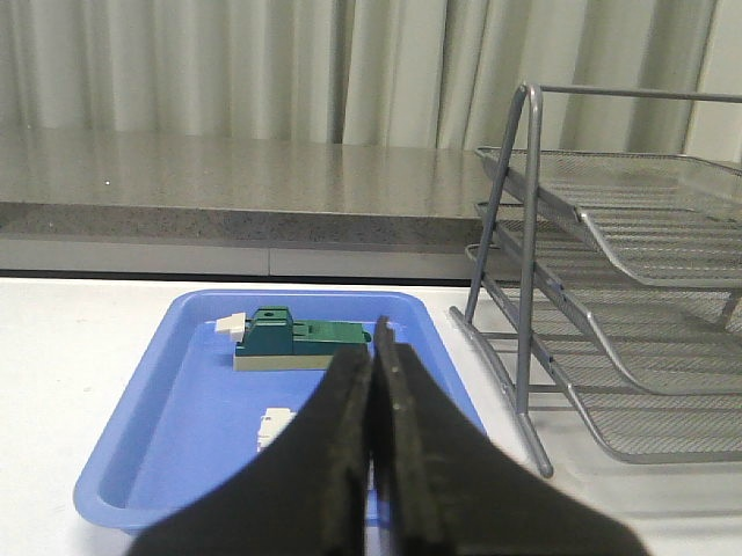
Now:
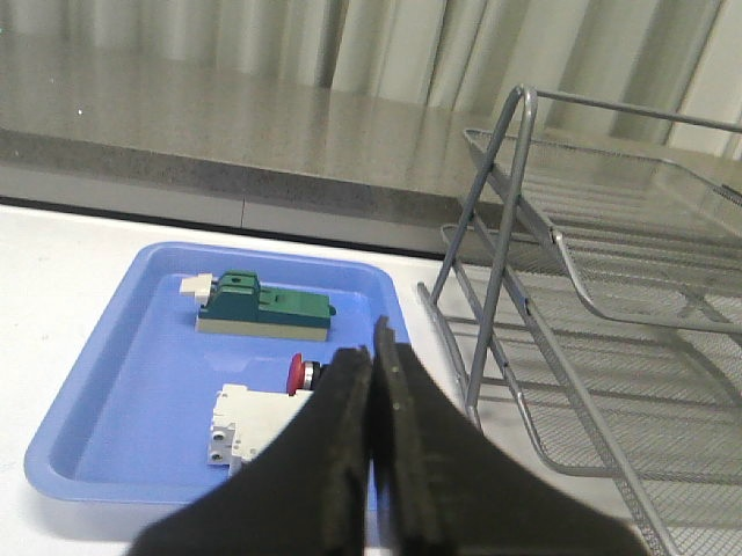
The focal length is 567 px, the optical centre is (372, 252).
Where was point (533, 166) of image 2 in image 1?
[550, 175]
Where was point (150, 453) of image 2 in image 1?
[198, 486]
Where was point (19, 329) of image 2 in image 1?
[61, 384]
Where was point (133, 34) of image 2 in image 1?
[152, 116]
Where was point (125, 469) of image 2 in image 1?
[175, 503]
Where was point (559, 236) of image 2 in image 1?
[584, 214]
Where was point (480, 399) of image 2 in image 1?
[531, 409]
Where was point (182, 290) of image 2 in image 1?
[217, 329]
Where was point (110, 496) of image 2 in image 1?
hidden
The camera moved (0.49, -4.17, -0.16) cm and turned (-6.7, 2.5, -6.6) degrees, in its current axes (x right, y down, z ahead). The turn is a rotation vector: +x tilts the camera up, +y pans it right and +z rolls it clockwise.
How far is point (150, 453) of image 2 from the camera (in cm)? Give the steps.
Same point in image 1: (198, 486)
Lens distortion: small
Corrected for the turn = (198, 486) rotated by (6.7, -2.5, 6.6) degrees = (156, 393)
Parallax in y = 393 - 453 = -60 px
Pixels from centre = 393 - 252 = 141 px
Depth = (focal length * move down - pixels from centre * move ahead) / parallax = (567 * (-4.17) - 141 * (-0.16)) / (-60) = (-2364.39 - (-22.56)) / (-60) = -2341.83 / (-60) = 39.0 cm
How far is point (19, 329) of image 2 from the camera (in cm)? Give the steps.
Same point in image 1: (61, 384)
Lens distortion: small
Corrected for the turn = (61, 384) rotated by (6.7, -2.5, 6.6) degrees = (24, 280)
Parallax in y = 280 - 329 = -49 px
Pixels from centre = 280 - 252 = 28 px
Depth = (focal length * move down - pixels from centre * move ahead) / parallax = (567 * (-4.17) - 28 * (-0.16)) / (-49) = (-2364.39 - (-4.48)) / (-49) = -2359.91 / (-49) = 48.2 cm
